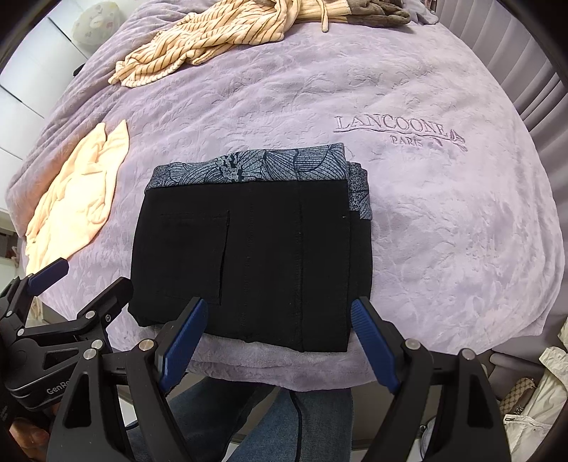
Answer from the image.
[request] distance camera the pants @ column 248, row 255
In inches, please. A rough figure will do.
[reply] 8 in
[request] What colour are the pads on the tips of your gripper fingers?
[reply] Blue
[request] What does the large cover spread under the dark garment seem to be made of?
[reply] It seems to be made of soft, plush fabric.
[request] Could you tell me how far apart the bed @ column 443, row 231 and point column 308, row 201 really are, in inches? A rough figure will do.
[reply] 7 in
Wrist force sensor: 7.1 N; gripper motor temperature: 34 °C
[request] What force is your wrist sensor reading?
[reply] 7.1 N
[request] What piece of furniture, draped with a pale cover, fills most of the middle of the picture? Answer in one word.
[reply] Bed
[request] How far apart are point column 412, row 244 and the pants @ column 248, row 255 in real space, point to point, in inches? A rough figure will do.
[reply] 7 in
